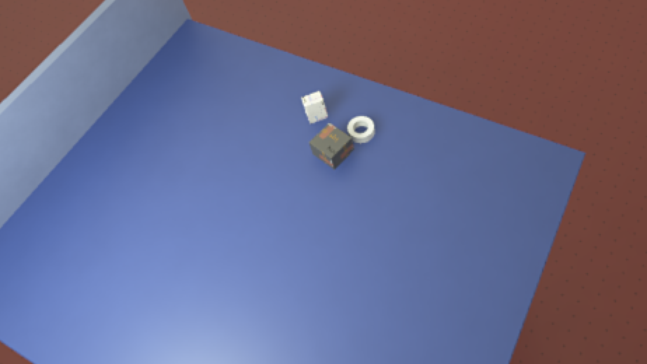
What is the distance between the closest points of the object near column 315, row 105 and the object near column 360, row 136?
2.2 inches
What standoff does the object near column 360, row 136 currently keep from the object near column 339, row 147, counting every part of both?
0.6 inches
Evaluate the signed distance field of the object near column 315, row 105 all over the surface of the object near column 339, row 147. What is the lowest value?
1.8 inches
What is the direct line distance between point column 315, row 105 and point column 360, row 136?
4.4 inches
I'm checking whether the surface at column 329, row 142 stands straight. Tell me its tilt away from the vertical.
90 degrees
